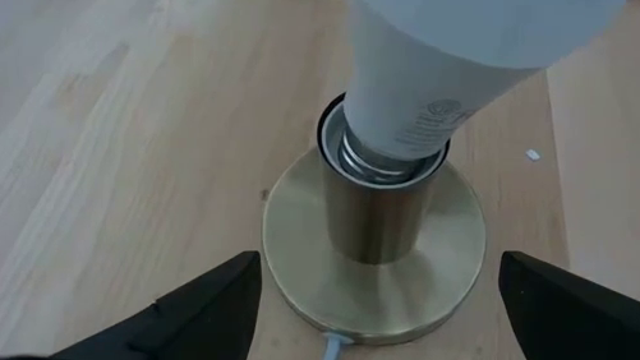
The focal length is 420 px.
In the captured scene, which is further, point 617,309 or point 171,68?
point 171,68

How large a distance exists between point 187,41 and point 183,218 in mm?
130

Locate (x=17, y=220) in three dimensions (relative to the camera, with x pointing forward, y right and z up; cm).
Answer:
(21.2, -15.1, -2.0)

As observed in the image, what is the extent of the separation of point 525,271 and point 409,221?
6.0 centimetres

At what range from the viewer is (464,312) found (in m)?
0.174

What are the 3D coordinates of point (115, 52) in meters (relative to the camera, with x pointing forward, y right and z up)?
(0.273, -0.130, 0.081)

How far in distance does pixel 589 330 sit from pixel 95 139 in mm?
244

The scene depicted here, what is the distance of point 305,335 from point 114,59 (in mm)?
211

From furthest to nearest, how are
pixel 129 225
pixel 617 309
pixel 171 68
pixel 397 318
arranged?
pixel 171 68, pixel 129 225, pixel 397 318, pixel 617 309

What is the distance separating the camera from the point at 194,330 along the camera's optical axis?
0.069 metres

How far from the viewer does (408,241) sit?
16.7 centimetres

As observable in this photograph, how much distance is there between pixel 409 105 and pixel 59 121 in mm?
229

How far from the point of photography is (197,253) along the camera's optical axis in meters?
0.196

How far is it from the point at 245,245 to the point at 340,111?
0.307 ft

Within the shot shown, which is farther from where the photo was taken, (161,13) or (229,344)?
(161,13)

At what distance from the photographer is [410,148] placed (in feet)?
0.361

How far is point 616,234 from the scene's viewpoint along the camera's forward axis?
18.7 centimetres

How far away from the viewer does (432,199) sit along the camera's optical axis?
197 millimetres

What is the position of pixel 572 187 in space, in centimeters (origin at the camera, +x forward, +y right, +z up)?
(20.0, 12.7, -0.3)

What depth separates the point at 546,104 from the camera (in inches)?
8.98

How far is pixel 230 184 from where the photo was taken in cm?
21.6

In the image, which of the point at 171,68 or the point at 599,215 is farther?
the point at 171,68

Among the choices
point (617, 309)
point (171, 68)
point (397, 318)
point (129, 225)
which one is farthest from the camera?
point (171, 68)
